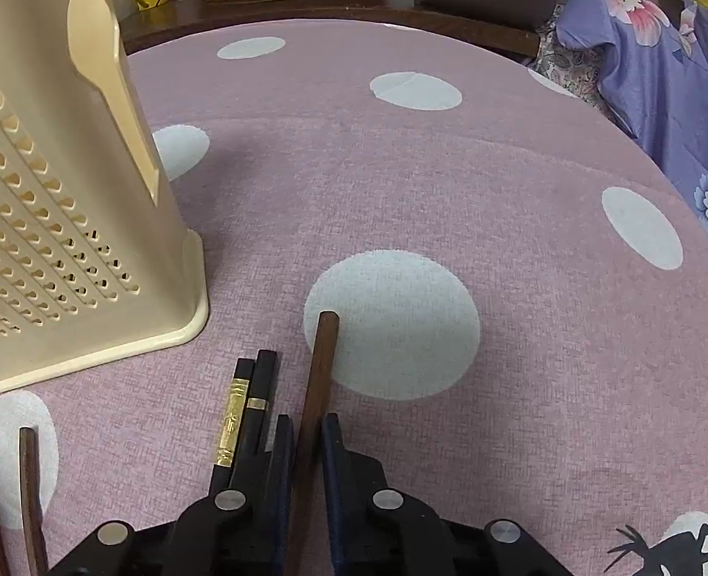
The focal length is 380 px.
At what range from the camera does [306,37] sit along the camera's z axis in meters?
0.35

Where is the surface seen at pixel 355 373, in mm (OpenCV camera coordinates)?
(1, 32, 140)

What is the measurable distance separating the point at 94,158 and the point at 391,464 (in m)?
0.13

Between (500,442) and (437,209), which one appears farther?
(437,209)

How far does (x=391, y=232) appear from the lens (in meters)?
0.18

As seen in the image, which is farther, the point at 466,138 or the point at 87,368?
the point at 466,138

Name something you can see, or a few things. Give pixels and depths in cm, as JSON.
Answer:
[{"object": "single brown chopstick", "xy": [315, 388], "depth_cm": 13.3}]

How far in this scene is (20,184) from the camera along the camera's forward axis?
0.07m

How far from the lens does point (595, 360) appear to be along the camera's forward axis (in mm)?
144

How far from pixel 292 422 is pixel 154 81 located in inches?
14.25

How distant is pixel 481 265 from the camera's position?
0.17 metres

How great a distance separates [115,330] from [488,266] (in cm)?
16.4

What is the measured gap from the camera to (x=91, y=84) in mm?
65

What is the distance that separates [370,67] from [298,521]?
0.33 m

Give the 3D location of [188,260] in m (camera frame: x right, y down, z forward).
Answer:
(-0.068, -0.013, 0.148)

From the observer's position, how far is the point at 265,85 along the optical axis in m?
0.28

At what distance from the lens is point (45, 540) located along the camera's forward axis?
91 millimetres

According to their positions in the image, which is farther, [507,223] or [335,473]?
[507,223]
